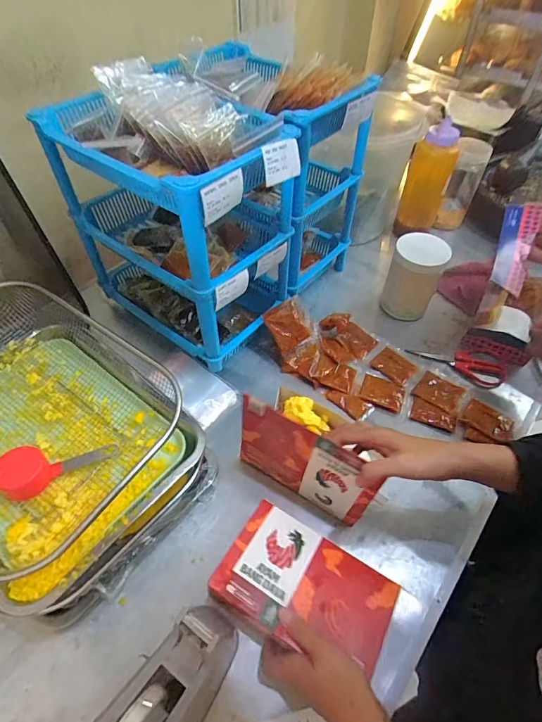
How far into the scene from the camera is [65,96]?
25.94 inches

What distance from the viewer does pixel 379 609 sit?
0.393 metres

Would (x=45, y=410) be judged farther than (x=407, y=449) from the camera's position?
Yes

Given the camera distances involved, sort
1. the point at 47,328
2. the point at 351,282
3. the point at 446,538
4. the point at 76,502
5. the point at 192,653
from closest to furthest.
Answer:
the point at 192,653, the point at 76,502, the point at 446,538, the point at 47,328, the point at 351,282

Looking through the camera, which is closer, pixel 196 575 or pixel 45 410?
pixel 196 575

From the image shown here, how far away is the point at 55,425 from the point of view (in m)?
0.509

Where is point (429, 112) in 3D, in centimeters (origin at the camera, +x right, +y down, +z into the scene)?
(42.0, -65.8, 103.9)

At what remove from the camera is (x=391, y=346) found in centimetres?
67.4

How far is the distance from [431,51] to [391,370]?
43.76 inches

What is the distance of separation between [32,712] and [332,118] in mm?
772

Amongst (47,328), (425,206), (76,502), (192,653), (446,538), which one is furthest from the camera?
(425,206)

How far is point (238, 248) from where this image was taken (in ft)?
2.010

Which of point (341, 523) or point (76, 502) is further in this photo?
point (341, 523)

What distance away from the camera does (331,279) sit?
2.516 feet

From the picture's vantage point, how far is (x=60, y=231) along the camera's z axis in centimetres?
72.7

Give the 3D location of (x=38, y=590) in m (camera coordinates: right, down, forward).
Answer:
(-0.222, 0.219, 0.375)

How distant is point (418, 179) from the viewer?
0.861m

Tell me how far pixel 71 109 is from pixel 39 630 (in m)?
0.626

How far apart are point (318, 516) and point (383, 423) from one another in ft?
0.570

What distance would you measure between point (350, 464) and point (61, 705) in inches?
14.53

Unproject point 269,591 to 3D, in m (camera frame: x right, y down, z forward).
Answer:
(-0.001, 0.234, 0.399)

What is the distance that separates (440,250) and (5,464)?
68.6 cm

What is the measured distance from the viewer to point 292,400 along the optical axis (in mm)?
542
